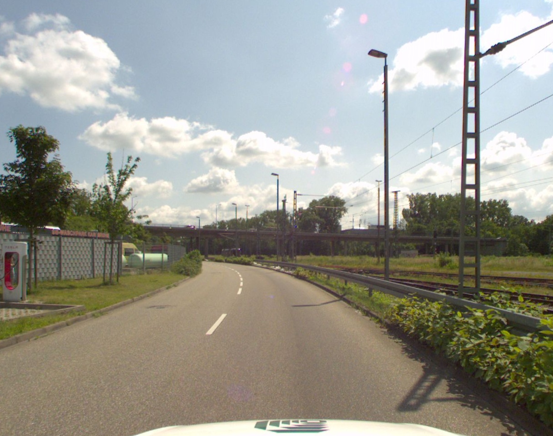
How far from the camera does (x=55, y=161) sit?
1372cm

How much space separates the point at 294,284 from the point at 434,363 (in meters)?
15.7

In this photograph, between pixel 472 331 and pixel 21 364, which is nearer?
pixel 472 331

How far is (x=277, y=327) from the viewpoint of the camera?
29.6 feet

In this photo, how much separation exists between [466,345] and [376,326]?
13.9 feet

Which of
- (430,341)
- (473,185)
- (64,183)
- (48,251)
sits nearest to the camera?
(430,341)

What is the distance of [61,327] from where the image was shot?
9.67m

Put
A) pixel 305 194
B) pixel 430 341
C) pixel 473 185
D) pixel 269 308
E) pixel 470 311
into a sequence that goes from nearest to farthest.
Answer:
pixel 470 311
pixel 430 341
pixel 473 185
pixel 269 308
pixel 305 194

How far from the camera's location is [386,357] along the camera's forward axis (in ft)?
20.3

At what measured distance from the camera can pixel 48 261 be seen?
20.2 metres

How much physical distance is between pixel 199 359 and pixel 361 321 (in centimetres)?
443

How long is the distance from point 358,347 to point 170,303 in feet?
28.5

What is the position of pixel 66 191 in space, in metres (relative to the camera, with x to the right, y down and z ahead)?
(-6.92, -0.84, 14.86)

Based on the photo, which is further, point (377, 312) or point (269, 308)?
point (269, 308)

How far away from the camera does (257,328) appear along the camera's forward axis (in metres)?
8.95

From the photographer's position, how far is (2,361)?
21.6 ft

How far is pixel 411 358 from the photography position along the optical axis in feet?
20.3

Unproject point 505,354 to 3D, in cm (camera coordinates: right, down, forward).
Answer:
(227, 133, 422)

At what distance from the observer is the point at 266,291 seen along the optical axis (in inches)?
717

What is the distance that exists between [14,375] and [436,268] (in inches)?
1623

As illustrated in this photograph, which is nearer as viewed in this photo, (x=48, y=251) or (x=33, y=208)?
(x=33, y=208)

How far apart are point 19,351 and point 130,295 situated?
27.8 feet

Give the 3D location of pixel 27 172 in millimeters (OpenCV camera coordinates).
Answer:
(-8220, -1439, 14899)
